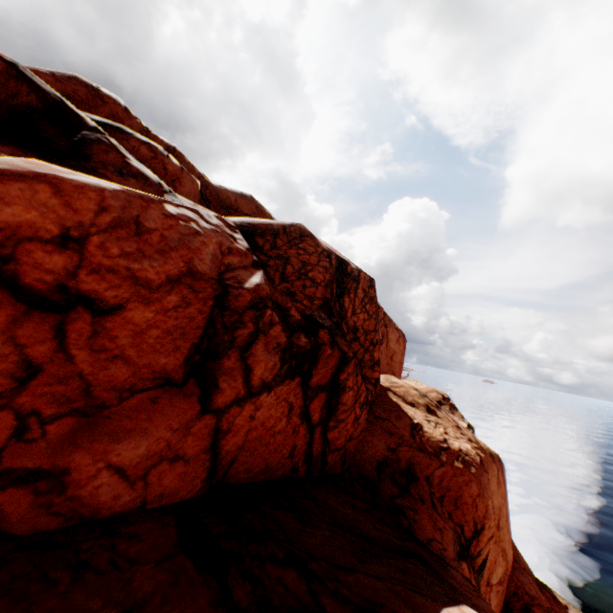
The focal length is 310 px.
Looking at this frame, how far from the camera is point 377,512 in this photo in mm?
8891

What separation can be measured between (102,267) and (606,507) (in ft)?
252

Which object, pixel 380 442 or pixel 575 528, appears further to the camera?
pixel 575 528

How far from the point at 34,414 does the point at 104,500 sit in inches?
70.5

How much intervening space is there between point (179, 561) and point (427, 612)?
12.1 feet

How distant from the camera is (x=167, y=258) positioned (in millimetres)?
6391

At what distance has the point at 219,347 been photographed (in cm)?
692

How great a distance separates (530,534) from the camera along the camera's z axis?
37.7 metres

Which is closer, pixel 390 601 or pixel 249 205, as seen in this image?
pixel 390 601

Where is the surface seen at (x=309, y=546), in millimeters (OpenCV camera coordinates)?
(60, 4278, 5465)

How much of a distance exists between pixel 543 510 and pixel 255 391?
2347 inches

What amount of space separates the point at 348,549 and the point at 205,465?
10.4 feet

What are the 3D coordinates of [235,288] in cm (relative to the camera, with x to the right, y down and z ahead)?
(-168, -42, 720)

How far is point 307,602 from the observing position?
173 inches

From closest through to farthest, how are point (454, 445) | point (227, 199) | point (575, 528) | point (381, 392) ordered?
point (454, 445)
point (381, 392)
point (227, 199)
point (575, 528)

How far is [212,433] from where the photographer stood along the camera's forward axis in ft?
20.9

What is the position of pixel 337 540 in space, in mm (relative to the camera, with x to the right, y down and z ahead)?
(601, 4525, 5922)

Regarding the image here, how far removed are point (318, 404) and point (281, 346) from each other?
250 centimetres

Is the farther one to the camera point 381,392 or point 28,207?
point 381,392

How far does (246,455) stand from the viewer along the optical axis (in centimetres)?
714

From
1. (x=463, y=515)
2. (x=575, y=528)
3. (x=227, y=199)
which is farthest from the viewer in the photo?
(x=575, y=528)

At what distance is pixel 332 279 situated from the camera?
1059 cm

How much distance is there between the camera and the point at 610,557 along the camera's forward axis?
3569 cm
